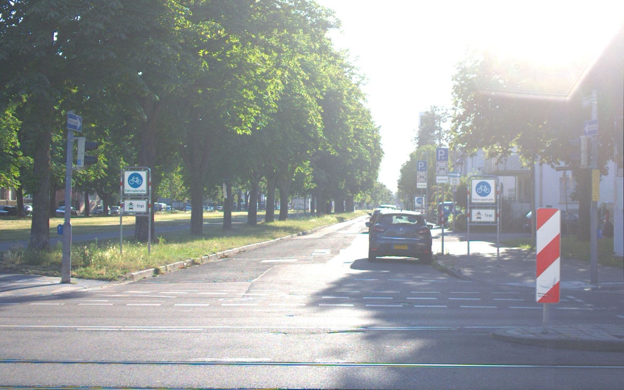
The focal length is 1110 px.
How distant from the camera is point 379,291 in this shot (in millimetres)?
19980

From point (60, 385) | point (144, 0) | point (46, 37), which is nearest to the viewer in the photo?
point (60, 385)

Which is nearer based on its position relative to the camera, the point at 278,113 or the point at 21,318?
the point at 21,318

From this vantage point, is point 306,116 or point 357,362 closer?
point 357,362

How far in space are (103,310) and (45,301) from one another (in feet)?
6.39

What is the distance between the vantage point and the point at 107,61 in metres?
24.7

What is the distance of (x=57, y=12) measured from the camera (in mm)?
23827

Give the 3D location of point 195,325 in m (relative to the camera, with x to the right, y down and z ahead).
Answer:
(-1.41, 1.65, 13.76)

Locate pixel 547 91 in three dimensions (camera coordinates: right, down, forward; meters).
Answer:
(6.94, -2.88, 32.47)

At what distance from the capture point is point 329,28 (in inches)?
1453

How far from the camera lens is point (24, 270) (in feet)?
76.2

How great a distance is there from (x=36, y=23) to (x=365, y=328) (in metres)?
14.7

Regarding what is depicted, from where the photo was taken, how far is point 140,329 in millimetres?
13226

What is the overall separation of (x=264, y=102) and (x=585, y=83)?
741 inches

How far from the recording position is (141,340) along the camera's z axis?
12.0 meters

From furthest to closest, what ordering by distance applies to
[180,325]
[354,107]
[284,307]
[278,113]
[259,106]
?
[354,107]
[278,113]
[259,106]
[284,307]
[180,325]

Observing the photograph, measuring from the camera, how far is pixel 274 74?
4183 cm

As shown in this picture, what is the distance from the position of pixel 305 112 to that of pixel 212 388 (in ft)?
167

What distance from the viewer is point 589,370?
994 cm

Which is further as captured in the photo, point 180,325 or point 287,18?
point 287,18

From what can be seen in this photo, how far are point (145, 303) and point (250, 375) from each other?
26.1 feet

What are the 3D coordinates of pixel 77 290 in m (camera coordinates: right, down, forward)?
(-4.14, 1.75, 19.81)

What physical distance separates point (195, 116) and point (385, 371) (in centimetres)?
3055
